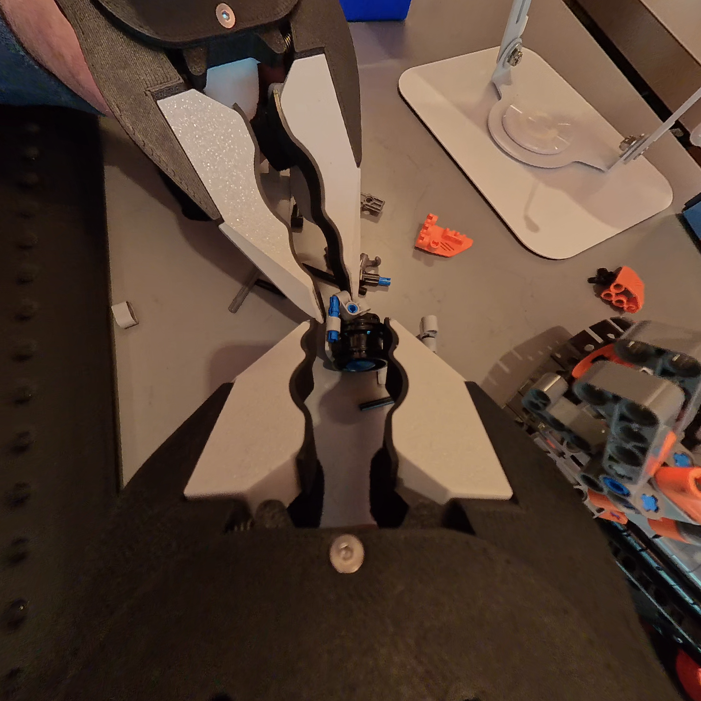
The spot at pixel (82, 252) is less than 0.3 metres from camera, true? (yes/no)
yes

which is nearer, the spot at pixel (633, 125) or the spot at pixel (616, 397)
spot at pixel (616, 397)

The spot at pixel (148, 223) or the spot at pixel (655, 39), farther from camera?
spot at pixel (655, 39)

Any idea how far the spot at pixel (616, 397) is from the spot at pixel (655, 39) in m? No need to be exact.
0.55

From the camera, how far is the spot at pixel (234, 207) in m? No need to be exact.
0.12

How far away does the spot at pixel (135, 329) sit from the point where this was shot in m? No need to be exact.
0.17

